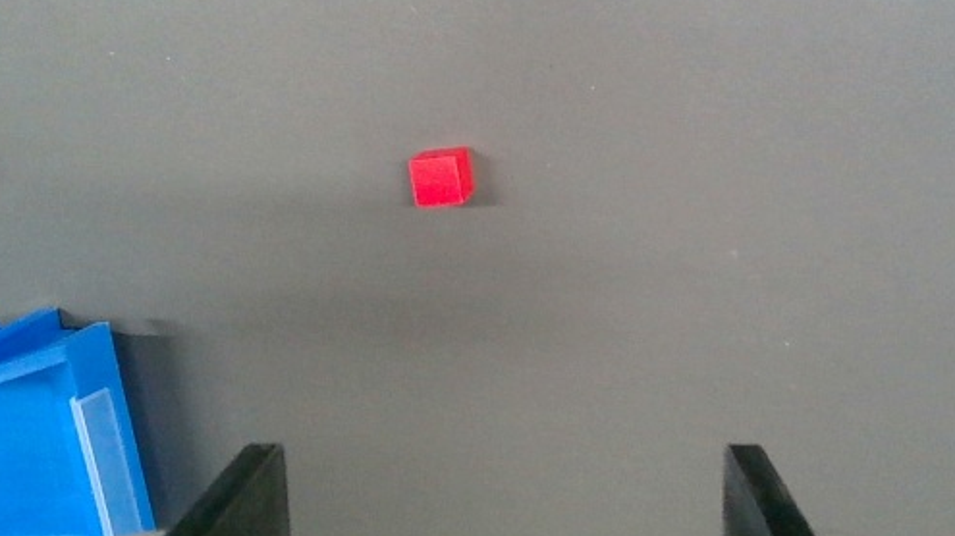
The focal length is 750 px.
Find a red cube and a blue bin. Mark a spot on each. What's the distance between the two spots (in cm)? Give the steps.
Red cube: at (440, 178), depth ~ 53.1 cm
Blue bin: at (101, 419), depth ~ 58.6 cm
Gap across the image ~ 33.5 cm
Depth gap = 58.6 - 53.1 = 5.5 cm
Total distance = sqrt(gap across the image**2 + depth gap**2) = sqrt(33.5**2 + 5.5**2) = 33.9 cm
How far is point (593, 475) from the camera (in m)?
0.626
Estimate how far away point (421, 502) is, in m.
0.647
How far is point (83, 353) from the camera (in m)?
0.575
